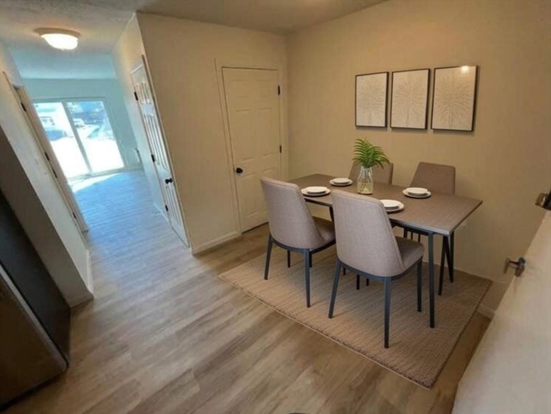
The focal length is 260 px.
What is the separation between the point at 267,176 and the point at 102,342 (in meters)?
2.48

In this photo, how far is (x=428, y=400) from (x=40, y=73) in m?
7.47

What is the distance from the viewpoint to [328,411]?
1391 mm

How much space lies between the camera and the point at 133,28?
2.36 m

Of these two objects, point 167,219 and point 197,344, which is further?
point 167,219

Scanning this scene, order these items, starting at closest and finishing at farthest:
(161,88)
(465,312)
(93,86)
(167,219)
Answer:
(465,312) → (161,88) → (167,219) → (93,86)

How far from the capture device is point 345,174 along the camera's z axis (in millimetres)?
3082

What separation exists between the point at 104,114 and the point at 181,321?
714 centimetres

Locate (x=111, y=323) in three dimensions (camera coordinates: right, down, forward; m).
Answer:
(-1.31, 0.93, 2.06)

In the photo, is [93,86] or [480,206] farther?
[93,86]

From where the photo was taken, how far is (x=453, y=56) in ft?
6.72

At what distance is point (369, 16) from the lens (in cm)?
242

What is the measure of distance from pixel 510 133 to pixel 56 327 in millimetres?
3496

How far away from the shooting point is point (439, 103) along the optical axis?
7.13ft

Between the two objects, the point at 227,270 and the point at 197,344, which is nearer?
the point at 197,344

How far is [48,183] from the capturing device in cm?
264

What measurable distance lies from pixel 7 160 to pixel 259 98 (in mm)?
2379

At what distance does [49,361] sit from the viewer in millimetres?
1583

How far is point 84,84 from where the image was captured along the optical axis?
6484mm

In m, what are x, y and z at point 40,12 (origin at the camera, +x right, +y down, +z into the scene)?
(-1.82, -1.50, 2.00)

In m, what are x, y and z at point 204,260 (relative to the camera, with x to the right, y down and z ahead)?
(-0.79, 0.60, 2.88)

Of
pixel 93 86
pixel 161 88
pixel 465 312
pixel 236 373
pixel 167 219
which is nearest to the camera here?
pixel 236 373

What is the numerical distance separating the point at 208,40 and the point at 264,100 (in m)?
0.90
